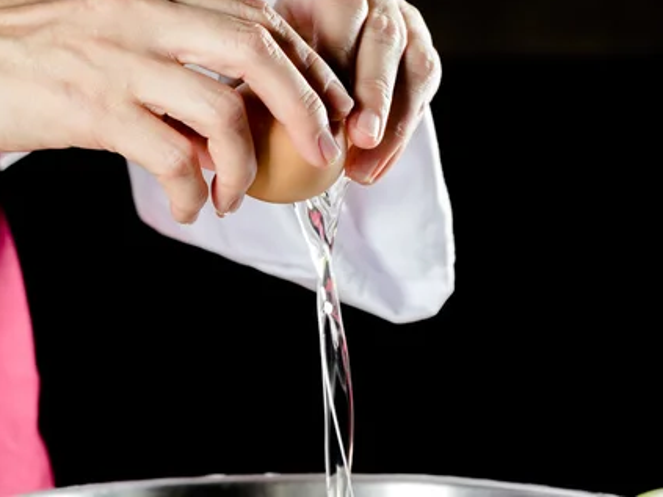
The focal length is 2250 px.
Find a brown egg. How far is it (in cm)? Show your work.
Position in the image: (286, 159)
Edge pixels: (239, 88), (315, 195)
Span in the image = √((315 - 239)² + (195 - 88)²) = 131 px
Physical span ≈ 4.3 cm
Distance = focal length · physical span / span in the image = 2250 · 4.3 / 131 = 73.9 cm
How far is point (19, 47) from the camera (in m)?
0.721
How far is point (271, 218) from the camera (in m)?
0.965
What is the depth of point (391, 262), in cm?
95.0
